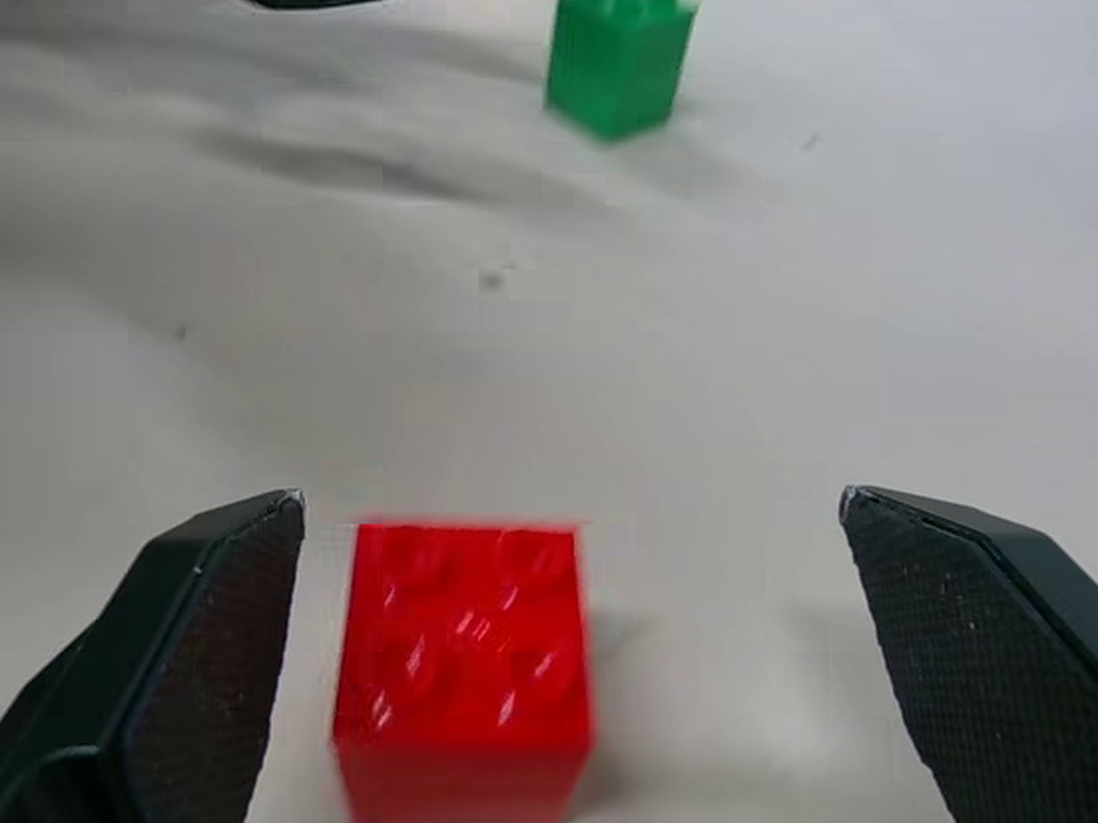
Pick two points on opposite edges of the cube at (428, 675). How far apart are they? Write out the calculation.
True span: about 3.2 cm
Endpoints: (339, 675), (592, 675)
Span in the image = 592 - 339 = 253 px
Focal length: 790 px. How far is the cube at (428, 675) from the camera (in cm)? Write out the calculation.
Depth = focal length * true span / span in the image = 790 * 3.2 / 253 = 10.0 cm
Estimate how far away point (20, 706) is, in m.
0.060
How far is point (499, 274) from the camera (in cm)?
20.3
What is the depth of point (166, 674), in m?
0.063
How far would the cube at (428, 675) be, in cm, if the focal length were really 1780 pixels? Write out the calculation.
Depth = focal length * true span / span in the image = 1780 * 3.2 / 253 = 22.5 cm
